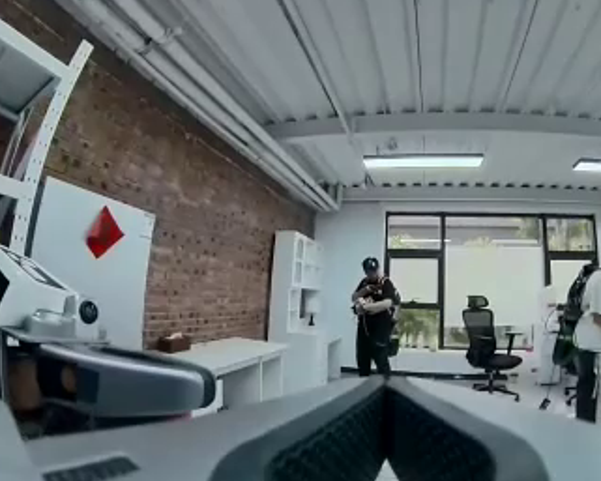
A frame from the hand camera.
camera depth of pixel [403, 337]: 3537 mm
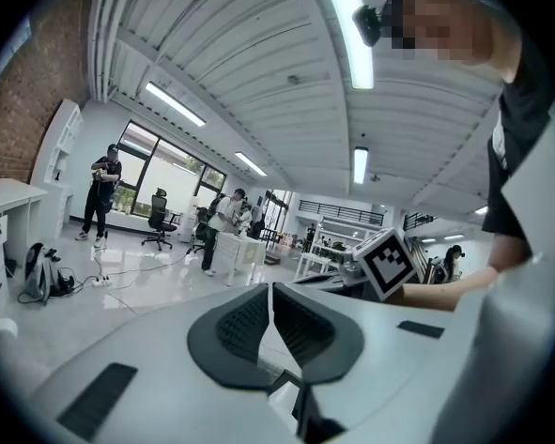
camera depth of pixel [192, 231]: 3272 mm
